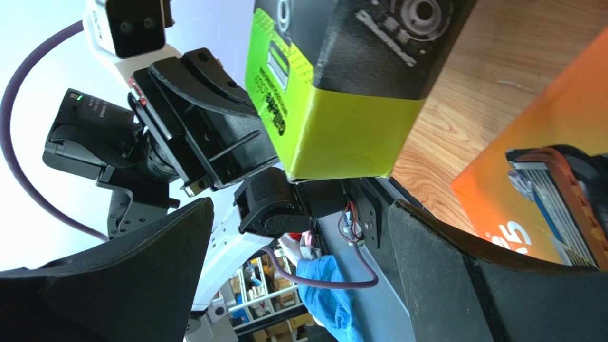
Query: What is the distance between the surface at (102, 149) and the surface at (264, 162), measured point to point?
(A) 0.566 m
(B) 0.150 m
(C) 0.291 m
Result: (B) 0.150 m
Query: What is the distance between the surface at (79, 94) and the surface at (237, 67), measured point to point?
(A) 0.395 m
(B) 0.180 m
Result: (A) 0.395 m
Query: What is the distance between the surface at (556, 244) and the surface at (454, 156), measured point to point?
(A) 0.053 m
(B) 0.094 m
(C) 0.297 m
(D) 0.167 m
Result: (B) 0.094 m
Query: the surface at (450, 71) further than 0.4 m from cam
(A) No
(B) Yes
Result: (A) No
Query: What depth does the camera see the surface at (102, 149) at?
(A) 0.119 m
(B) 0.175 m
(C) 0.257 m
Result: (C) 0.257 m
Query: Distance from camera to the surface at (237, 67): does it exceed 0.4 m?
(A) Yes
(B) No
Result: (A) Yes
